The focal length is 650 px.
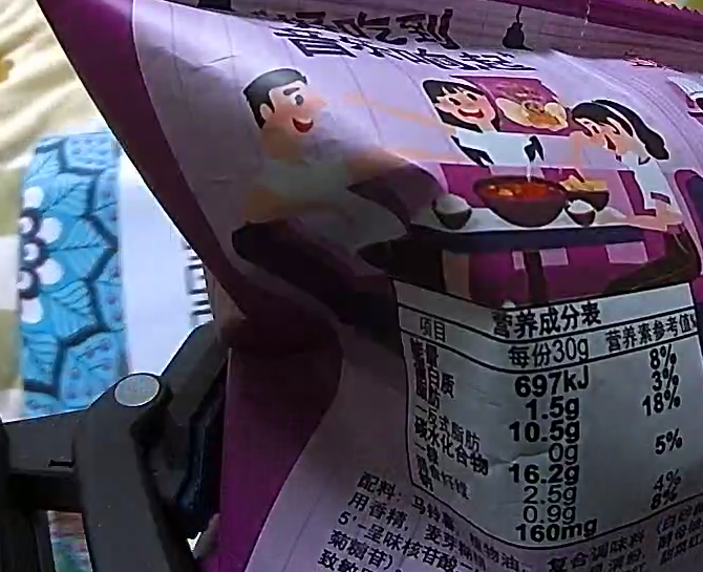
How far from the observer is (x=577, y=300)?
0.07m

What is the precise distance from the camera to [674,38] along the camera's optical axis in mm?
83

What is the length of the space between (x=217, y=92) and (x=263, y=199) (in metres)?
0.01

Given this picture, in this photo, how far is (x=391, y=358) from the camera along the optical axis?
2.97 inches

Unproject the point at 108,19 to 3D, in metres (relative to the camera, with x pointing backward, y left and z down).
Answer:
(-0.062, 0.027, -0.026)

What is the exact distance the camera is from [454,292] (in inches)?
2.60

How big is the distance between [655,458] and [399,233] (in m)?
0.04

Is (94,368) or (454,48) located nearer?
(454,48)

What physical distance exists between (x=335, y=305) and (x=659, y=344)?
0.04 m

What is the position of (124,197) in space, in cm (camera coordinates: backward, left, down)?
(-34.4, 12.7, -4.1)

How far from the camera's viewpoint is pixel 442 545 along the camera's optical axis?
7.5 centimetres

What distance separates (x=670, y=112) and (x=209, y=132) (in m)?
0.06

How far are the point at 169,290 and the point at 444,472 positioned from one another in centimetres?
27.7

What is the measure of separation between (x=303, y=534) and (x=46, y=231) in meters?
0.31

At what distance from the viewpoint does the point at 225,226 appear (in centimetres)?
7.2

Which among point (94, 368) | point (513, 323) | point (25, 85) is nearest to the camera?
point (513, 323)

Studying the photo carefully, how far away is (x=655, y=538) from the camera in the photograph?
2.87 inches

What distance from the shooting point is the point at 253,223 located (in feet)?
0.23

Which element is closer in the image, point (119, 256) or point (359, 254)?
point (359, 254)

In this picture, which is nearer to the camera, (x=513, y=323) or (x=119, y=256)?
(x=513, y=323)

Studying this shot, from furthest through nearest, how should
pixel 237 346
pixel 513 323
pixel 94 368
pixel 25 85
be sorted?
pixel 25 85 > pixel 94 368 > pixel 237 346 > pixel 513 323

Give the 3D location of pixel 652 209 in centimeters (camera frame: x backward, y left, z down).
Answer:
(-7.0, -3.5, -0.8)

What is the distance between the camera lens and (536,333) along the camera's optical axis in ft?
0.21
